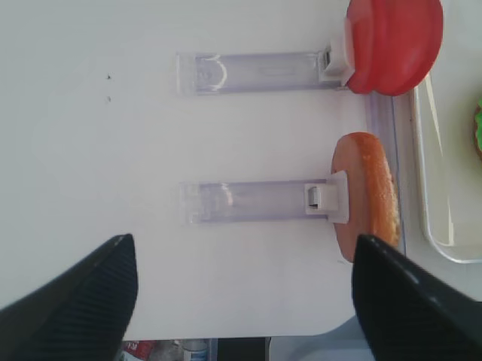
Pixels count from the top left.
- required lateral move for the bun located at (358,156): Right.
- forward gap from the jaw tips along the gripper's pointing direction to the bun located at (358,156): 4.6 in.
